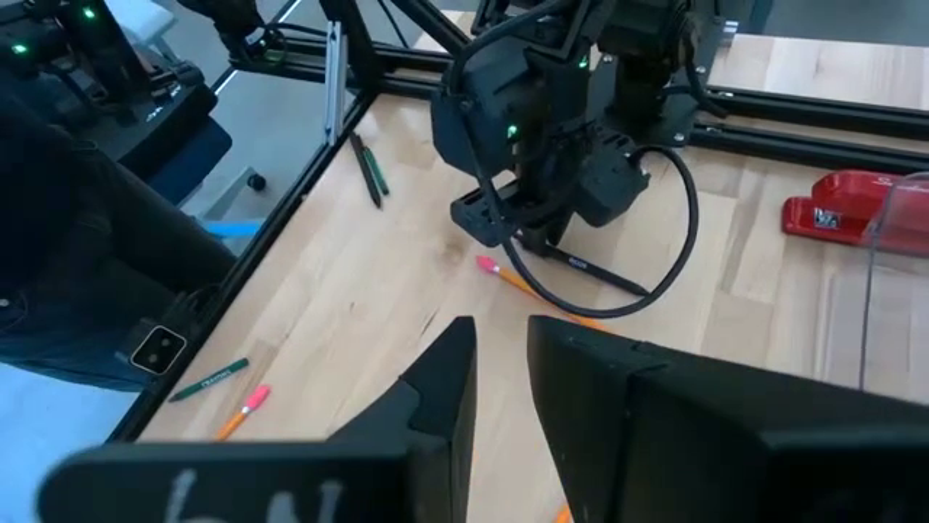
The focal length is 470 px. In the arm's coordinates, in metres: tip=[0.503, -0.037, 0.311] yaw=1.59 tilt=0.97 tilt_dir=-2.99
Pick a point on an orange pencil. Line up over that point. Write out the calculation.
Orange pencil: at (485, 262)
Going straight down, the gripper lands at: (554, 509)
Offset right in the image ~ -0.045 m
Offset up in the image ~ 0.226 m
Image right, in the arm's axes = (cos(yaw), sin(yaw)) = (cos(1.59), sin(1.59)) = (-0.019, 1.000)
Image up, in the arm's axes = (-sin(yaw), cos(yaw)) = (-1.000, -0.019)
Move = offset right * image right + offset up * image up = -0.045 * (-0.019, 1.000) + 0.226 * (-1.000, -0.019) = (-0.225, -0.049) m
Target = tip + move = (0.503, -0.037) + (-0.225, -0.049) = (0.278, -0.086) m
Length of the move = sqrt((-0.225)**2 + (-0.049)**2) = 0.230 m
Lined up already (within 0.02 m)? 0.230 >= 0.02, so no
